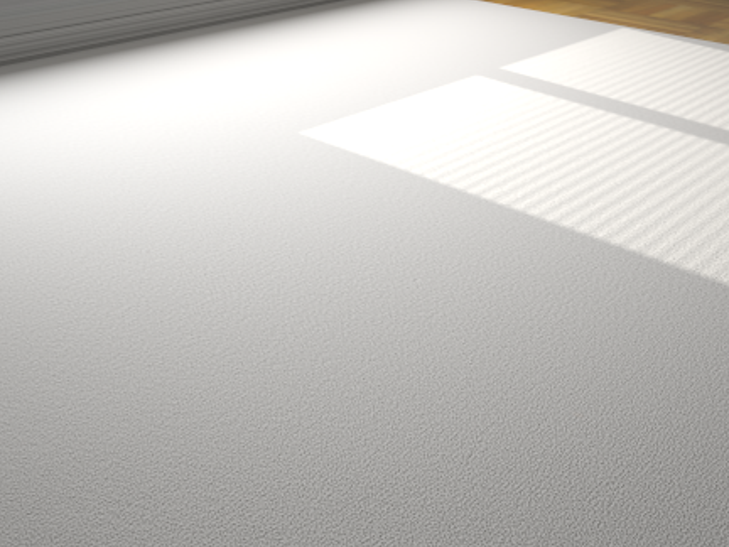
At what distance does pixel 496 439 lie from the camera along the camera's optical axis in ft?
8.19

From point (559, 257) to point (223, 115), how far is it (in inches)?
52.2

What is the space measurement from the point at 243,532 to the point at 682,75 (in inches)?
155

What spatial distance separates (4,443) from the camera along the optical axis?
229 centimetres

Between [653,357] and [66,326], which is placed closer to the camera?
[66,326]

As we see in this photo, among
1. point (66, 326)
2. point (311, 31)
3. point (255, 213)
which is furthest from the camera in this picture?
point (311, 31)

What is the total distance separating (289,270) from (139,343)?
1.74 ft

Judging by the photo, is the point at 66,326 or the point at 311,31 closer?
the point at 66,326

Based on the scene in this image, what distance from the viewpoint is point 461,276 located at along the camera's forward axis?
324 cm

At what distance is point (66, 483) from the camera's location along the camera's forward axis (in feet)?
7.19

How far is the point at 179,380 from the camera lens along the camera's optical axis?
2574mm

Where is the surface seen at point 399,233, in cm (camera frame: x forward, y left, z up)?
(347, -8, 9)

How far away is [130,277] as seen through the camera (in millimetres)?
3014

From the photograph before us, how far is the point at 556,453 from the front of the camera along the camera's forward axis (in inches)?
97.5

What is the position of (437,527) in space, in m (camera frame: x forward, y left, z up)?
(2.20, -0.10, -0.36)

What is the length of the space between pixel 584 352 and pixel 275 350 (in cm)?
60

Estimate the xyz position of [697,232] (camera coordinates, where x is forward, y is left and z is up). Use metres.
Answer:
(3.73, -0.82, 0.10)

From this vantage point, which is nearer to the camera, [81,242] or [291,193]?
[81,242]

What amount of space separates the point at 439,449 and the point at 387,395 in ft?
0.67

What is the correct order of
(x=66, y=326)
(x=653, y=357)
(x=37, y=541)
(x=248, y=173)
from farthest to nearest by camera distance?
(x=248, y=173), (x=653, y=357), (x=66, y=326), (x=37, y=541)

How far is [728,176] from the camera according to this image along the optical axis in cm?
428

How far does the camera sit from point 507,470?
2.40m

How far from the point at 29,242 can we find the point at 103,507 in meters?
1.13
